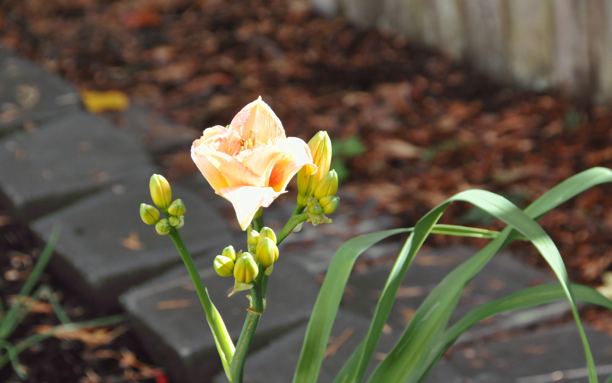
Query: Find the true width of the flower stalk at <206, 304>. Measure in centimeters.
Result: Approx. 0.8 centimeters.
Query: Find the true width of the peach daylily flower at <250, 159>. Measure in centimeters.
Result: Approx. 7.6 centimeters.
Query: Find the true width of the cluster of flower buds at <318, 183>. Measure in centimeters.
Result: Approx. 3.2 centimeters.
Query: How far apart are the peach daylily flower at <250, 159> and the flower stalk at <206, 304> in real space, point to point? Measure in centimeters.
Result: Approx. 13.8 centimeters.
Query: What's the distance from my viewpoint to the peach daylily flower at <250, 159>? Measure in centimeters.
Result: Approx. 65.0 centimeters.
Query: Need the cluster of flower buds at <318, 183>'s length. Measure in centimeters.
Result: Approx. 7.5 centimeters.
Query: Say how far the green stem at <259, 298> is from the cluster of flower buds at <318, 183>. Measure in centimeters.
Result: Approx. 10.4 centimeters.
